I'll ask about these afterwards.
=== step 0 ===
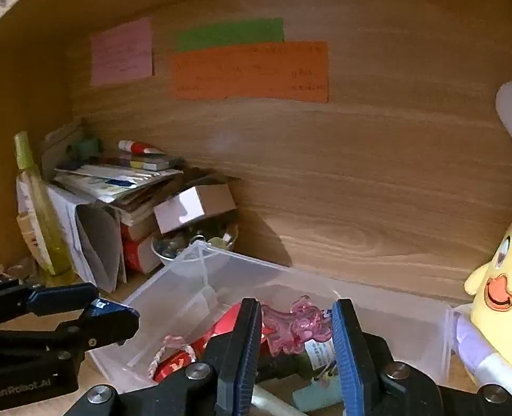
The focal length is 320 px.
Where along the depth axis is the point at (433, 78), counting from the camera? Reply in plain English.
It's 256mm away.
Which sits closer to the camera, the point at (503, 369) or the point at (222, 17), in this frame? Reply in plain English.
Closer: the point at (503, 369)
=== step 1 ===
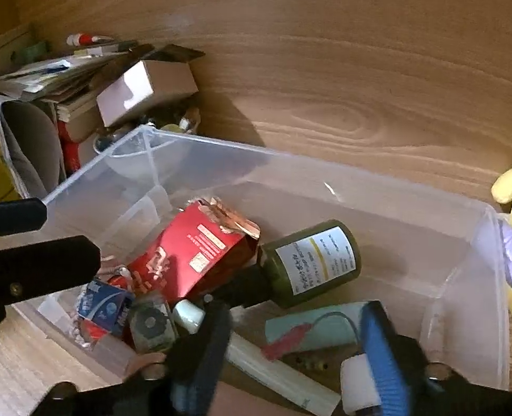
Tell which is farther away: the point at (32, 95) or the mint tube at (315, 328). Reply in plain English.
The point at (32, 95).
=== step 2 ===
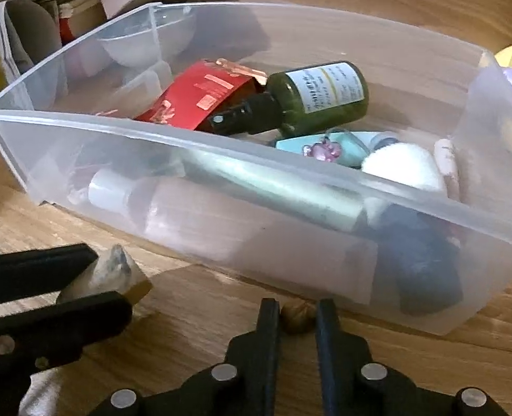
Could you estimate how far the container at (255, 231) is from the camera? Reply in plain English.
Roughly 109mm from the viewpoint.
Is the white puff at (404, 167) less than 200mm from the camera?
yes
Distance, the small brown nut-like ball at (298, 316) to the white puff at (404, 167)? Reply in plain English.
Straight line: 76mm.
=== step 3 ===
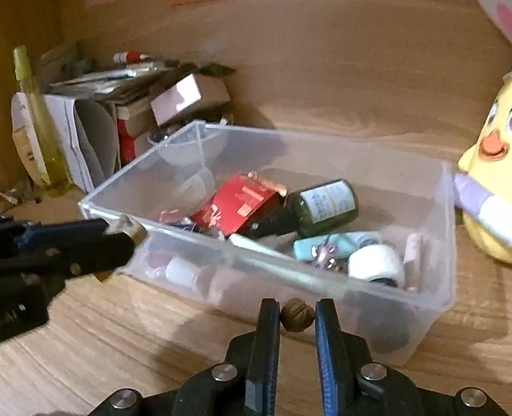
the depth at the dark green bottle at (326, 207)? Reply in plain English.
Its depth is about 263mm.
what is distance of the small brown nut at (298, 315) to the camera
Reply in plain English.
123mm.
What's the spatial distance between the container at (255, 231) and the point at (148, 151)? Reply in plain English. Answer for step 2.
I get 44mm.
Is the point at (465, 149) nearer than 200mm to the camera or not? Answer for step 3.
no
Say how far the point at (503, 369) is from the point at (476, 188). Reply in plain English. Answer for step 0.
About 186mm, straight-line.
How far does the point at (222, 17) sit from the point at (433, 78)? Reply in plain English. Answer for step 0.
I get 239mm.
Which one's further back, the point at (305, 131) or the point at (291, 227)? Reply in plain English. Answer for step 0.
I'd go with the point at (291, 227).
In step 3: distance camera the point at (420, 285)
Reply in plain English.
Looks like 211mm.
